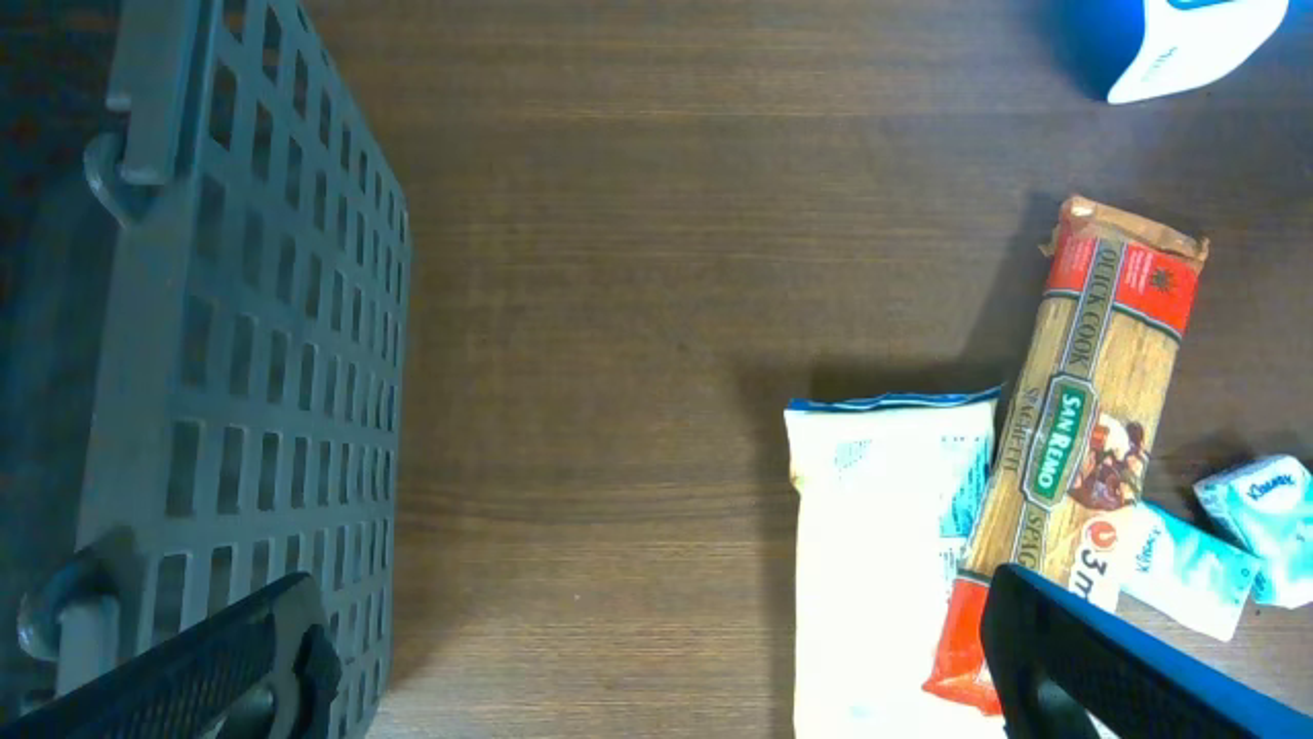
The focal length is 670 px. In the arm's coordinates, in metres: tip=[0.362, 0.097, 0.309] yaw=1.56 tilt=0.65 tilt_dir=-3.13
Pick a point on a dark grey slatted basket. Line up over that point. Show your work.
Dark grey slatted basket: at (239, 469)
Spot straight below the gripper: (666, 526)
Gap right in the picture ≈ -0.131 m
Gap up in the picture ≈ 0.023 m
Picture right, in the arm's axes = (cos(yaw), sin(yaw)) = (cos(1.56), sin(1.56)) = (0.011, 1.000)
Picture up, in the arm's axes = (-sin(yaw), cos(yaw)) = (-1.000, 0.011)
Move = gap right · picture right + gap up · picture up = -0.131 · (0.011, 1.000) + 0.023 · (-1.000, 0.011) = (-0.024, -0.131) m
Target = tip + move = (0.362, 0.097) + (-0.024, -0.131) = (0.338, -0.034) m
Length of the move = √((-0.024)² + (-0.131)²) = 0.133 m
Already lined up (within 0.02 m)? 0.133 ≥ 0.02, so no
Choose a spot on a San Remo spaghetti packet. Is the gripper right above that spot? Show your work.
San Remo spaghetti packet: at (1123, 276)
Spot straight below the gripper: (666, 526)
Gap right in the picture ≈ 0.274 m
Gap up in the picture ≈ 0.150 m
Picture right, in the arm's axes = (cos(yaw), sin(yaw)) = (cos(1.56), sin(1.56)) = (0.011, 1.000)
Picture up, in the arm's axes = (-sin(yaw), cos(yaw)) = (-1.000, 0.011)
Move = gap right · picture right + gap up · picture up = 0.274 · (0.011, 1.000) + 0.150 · (-1.000, 0.011) = (-0.147, 0.276) m
Target = tip + move = (0.362, 0.097) + (-0.147, 0.276) = (0.215, 0.373) m
Length of the move = √((-0.147)² + 0.276²) = 0.313 m
Lined up (within 0.02 m)? 0.313 ≥ 0.02, so no
